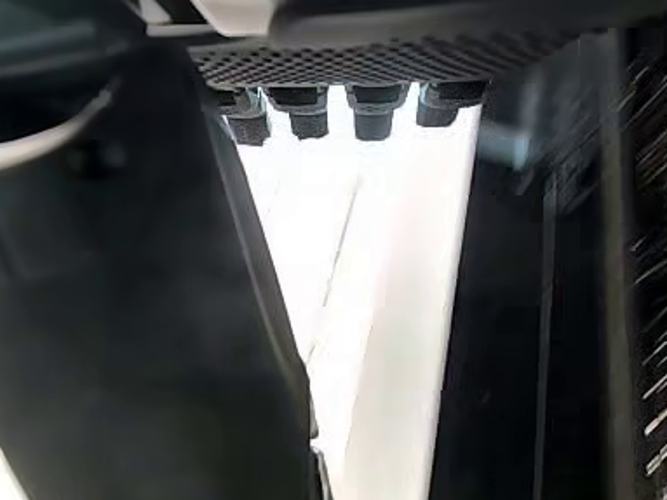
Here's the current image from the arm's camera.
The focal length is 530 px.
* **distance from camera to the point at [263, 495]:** 68 mm.
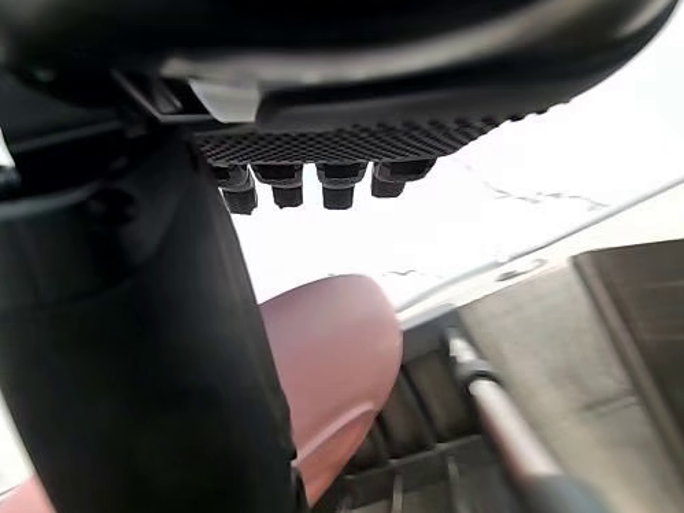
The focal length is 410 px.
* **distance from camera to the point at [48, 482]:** 48 mm.
